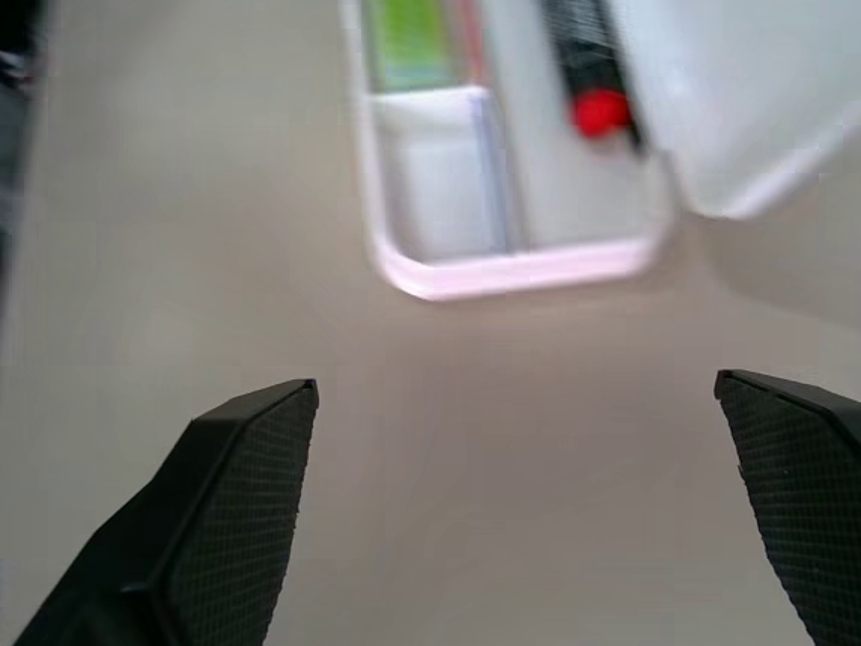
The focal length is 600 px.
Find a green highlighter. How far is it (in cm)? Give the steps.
Position in the image: (413, 44)
Endpoints: (374, 37), (446, 29)
Span in the image = sqrt((446 - 374)^2 + (37 - 29)^2) = 72 px
Real span: about 2.4 cm
Distance = focal length * real span / span in the image = 600 * 2.4 / 72 = 20.0 cm
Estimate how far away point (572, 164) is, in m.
0.18
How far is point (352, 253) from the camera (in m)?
0.17
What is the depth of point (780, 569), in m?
0.08
